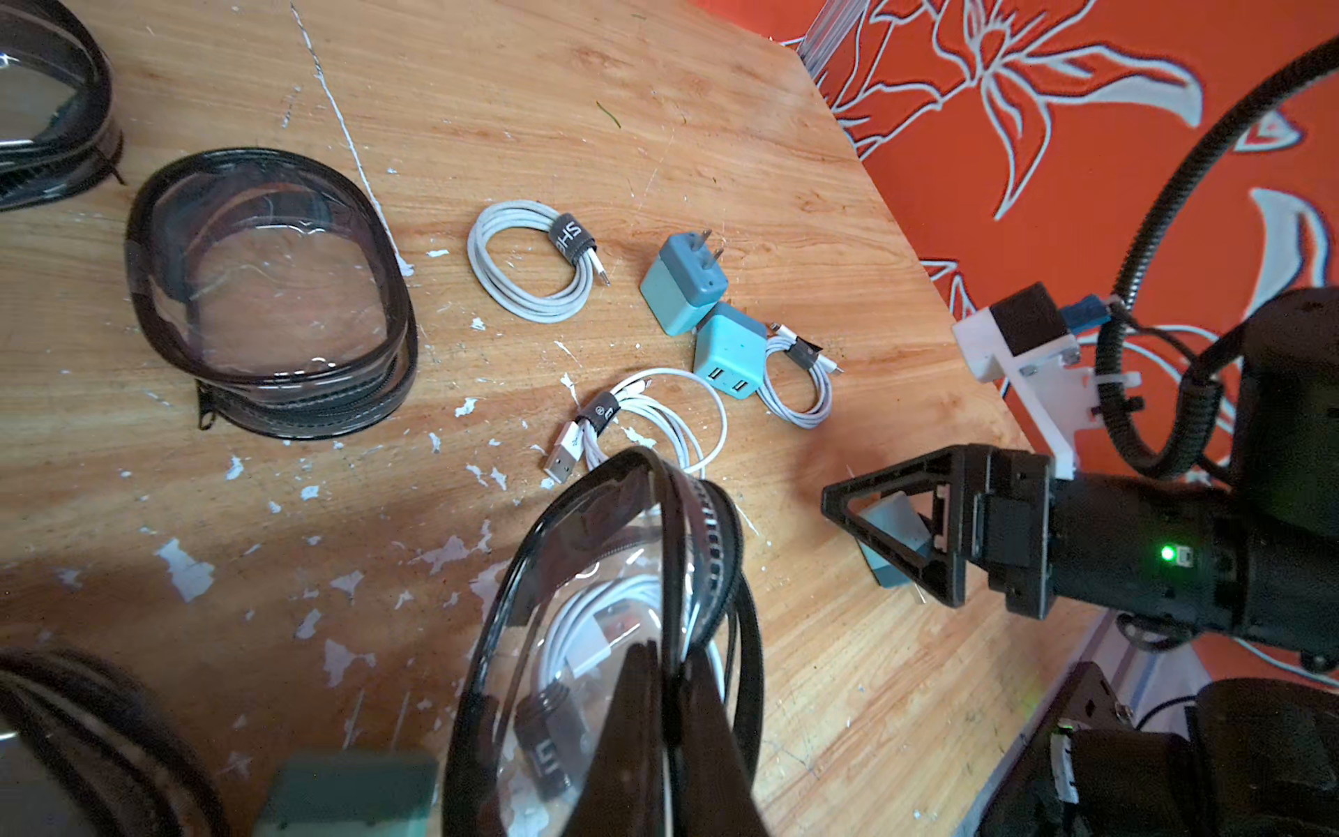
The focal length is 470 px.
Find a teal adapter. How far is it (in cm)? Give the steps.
Pixel: (732, 335)
Edge pixels: (714, 386), (751, 318)
Size in the image = sqrt((751 - 714)**2 + (386 - 318)**2) = 77 px
Real size ~ 5.1 cm
Depth = focal length * real size / size in the image = 470 * 5.1 / 77 = 31.1 cm
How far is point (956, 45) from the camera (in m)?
0.571
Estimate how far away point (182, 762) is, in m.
0.127
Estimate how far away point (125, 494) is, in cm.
15.0
